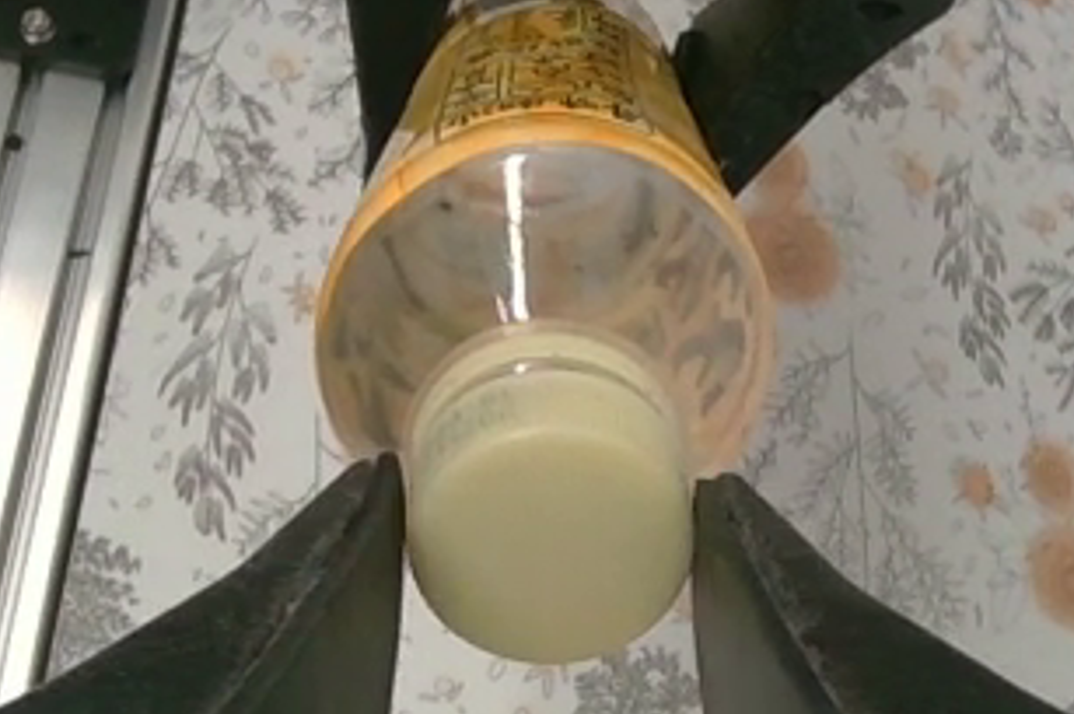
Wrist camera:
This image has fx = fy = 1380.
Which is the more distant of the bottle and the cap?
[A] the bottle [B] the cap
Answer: [A]
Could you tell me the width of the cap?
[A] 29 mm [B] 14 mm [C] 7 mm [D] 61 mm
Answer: [A]
